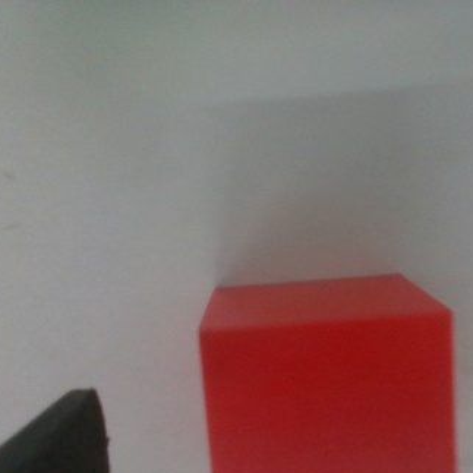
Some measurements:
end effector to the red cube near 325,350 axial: 1.5 cm
